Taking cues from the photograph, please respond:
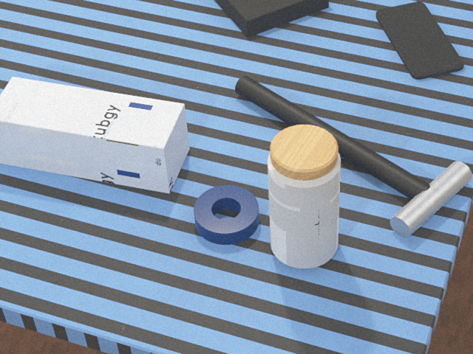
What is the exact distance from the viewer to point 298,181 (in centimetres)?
99.0

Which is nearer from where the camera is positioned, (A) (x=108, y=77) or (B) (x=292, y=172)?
(B) (x=292, y=172)

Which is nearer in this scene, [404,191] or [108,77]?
[404,191]

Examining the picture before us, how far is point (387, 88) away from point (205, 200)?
0.955 feet

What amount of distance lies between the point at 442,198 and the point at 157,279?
0.316 meters

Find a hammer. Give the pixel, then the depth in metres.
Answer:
(369, 161), 1.156 metres

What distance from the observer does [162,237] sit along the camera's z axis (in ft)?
3.687

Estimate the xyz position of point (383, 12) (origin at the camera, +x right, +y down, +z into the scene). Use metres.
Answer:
(0.191, -0.214, 1.362)

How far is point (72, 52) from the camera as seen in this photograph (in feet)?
4.426

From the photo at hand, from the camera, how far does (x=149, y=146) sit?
112.0 centimetres

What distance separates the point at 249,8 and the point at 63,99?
30.3 cm

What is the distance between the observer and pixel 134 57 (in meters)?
1.337

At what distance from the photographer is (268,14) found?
134.3cm

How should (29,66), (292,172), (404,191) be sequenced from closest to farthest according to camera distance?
(292,172) → (404,191) → (29,66)

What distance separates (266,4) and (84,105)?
1.029 ft

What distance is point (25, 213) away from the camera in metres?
1.158

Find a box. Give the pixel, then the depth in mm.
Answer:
(92,134), 1136 mm

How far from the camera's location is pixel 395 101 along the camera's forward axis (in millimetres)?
1256

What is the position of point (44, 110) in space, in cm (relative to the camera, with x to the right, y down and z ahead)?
(-21.4, -7.5, 116.7)
